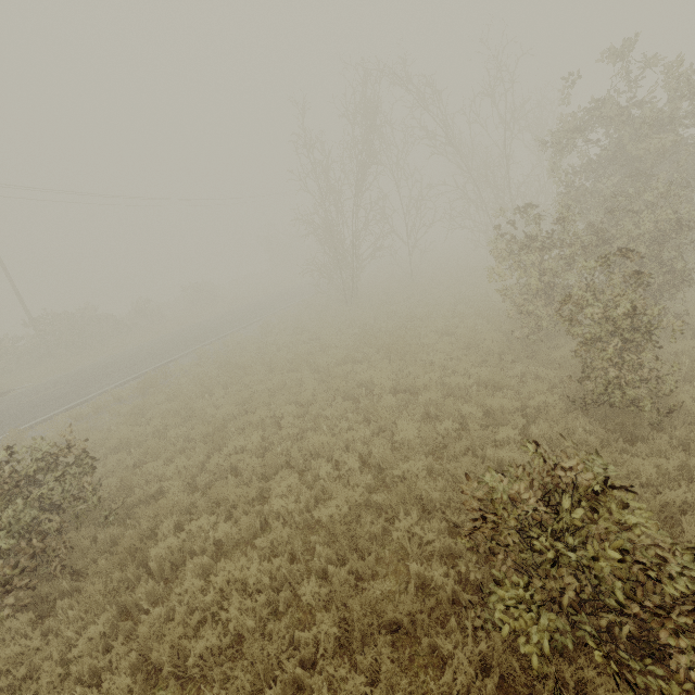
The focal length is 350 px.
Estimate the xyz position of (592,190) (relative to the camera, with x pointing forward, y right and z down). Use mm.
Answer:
(11586, 8164, -5232)

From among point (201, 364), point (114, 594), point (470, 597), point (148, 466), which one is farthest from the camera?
point (201, 364)

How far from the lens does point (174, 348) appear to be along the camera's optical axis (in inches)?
798

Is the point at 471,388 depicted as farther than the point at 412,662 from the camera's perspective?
Yes

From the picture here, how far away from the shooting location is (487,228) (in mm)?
21234

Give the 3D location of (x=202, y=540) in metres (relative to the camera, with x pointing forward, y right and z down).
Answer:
(5.98, -2.50, 3.32)

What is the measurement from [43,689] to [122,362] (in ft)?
59.5

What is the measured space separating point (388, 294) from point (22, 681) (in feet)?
70.8

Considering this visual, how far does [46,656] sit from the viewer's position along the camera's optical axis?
4.62m

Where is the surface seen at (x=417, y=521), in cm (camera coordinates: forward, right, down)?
(525, 106, 264)

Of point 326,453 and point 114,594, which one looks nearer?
point 114,594

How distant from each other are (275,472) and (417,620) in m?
4.15

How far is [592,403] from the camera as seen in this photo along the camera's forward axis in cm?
722

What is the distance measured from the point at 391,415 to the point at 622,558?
6.18 metres

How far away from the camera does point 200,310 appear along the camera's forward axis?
33344 millimetres

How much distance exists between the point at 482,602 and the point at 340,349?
34.9 ft

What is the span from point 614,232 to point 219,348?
17372mm

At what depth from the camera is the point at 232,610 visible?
4.26 meters

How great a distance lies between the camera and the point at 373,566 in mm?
5059

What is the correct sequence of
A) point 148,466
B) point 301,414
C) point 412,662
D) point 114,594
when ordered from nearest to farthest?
point 412,662 < point 114,594 < point 148,466 < point 301,414

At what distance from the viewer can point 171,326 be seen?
28422 mm

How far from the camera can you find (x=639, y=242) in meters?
8.40

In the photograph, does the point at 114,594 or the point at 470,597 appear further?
the point at 114,594
